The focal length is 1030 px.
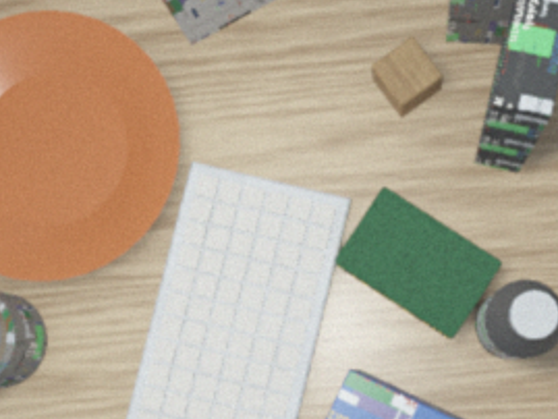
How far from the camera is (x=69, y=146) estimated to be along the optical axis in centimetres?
85.4

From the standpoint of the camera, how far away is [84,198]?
33.31 inches

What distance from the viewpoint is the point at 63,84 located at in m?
0.86

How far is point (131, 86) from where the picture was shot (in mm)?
847

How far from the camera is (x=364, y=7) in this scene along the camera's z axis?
33.33 inches

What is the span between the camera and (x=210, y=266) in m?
0.81
